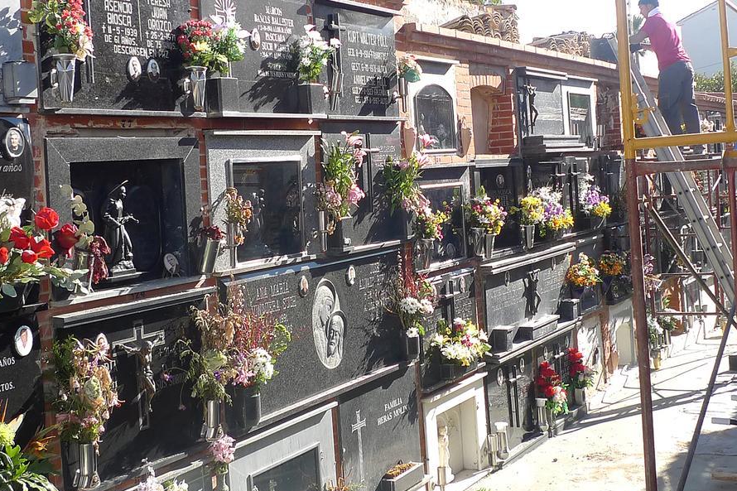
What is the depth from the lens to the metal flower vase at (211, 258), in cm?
756.2
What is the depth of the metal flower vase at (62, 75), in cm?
613.3
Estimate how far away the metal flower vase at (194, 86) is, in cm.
732.4
